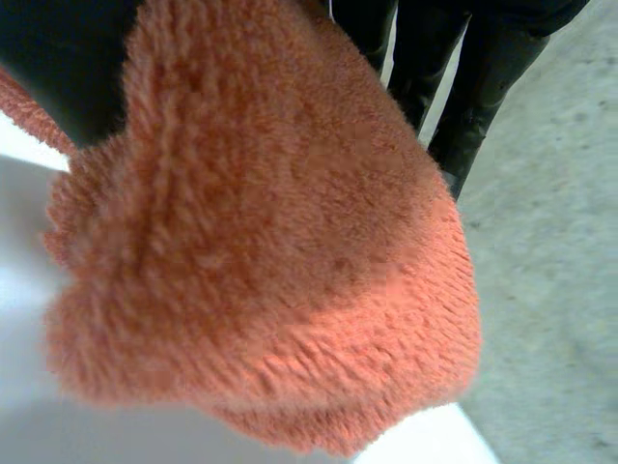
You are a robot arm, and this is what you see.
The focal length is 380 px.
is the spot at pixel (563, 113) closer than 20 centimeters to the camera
Nope.
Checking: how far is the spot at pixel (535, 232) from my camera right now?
The spot at pixel (535, 232) sits about 48.6 centimeters away.
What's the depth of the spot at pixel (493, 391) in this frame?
Close to 47.7 centimeters.
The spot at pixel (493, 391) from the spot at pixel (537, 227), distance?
That's roughly 21.5 centimeters.
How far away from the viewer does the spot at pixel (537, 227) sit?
The spot at pixel (537, 227) sits about 48.6 centimeters away.
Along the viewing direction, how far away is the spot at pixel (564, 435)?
Estimated at 43.6 centimeters.
